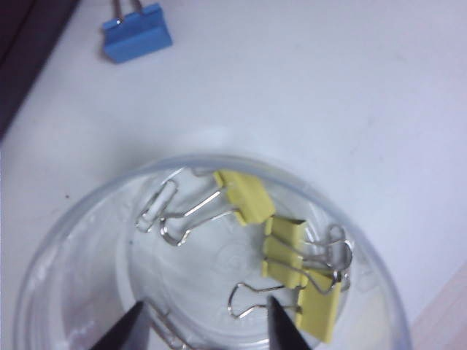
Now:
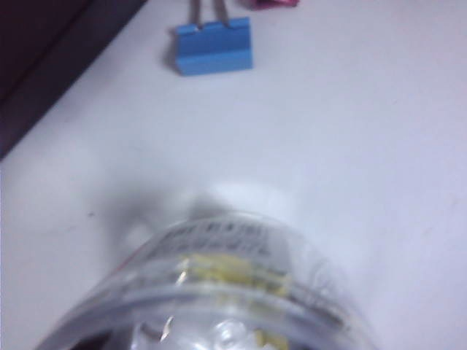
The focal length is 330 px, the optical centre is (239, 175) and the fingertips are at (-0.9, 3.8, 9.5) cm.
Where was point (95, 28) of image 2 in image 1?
[38, 37]
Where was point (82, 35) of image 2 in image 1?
[28, 45]
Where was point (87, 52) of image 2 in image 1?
[37, 59]
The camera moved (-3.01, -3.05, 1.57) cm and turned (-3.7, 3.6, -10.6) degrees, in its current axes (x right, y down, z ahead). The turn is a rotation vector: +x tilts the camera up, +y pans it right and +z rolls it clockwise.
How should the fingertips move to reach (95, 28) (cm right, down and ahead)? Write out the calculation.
Same point in image 1: (38, 37)
Lens distortion: small
Corrected for the turn = (38, 37) rotated by (3.7, -3.6, 10.6) degrees = (35, -35)
Parallax in y = -35 - 28 = -63 px
Pixels from centre = -35 - 175 = -210 px
Depth = (focal length × move down - pixels from centre × move ahead) / parallax = (330 × (-3.05) - (-210) × 1.57) / (-63) = (-1006.5 - (-329.7)) / (-63) = -676.8 / (-63) = 10.7 cm
Right of the camera = (x - centre x) × depth / focal length = (95 - 239) × 10.7 / 330 = -4.7 cm
Down from the camera = (y - centre y) × depth / focal length = (28 - 175) × 10.7 / 330 = -4.8 cm
Offset = (right, down, depth) - fingertips = (-4.7, -4.8, 10.7) - (-0.9, 3.8, 9.5) = (-3.8, -8.6, 1.2) cm
Between the fingers? no
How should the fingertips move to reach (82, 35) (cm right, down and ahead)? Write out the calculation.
Same point in image 1: (28, 45)
Lens distortion: small
Corrected for the turn = (28, 45) rotated by (3.7, -3.6, 10.6) degrees = (22, -28)
Parallax in y = -28 - 35 = -63 px
Pixels from centre = -28 - 175 = -203 px
Depth = (focal length × move down - pixels from centre × move ahead) / parallax = (330 × (-3.05) - (-203) × 1.57) / (-63) = (-1006.5 - (-318.71)) / (-63) = -687.79 / (-63) = 10.9 cm
Right of the camera = (x - centre x) × depth / focal length = (82 - 239) × 10.9 / 330 = -5.2 cm
Down from the camera = (y - centre y) × depth / focal length = (35 - 175) × 10.9 / 330 = -4.6 cm
Offset = (right, down, depth) - fingertips = (-5.2, -4.6, 10.9) - (-0.9, 3.8, 9.5) = (-4.3, -8.4, 1.4) cm
Between the fingers? no
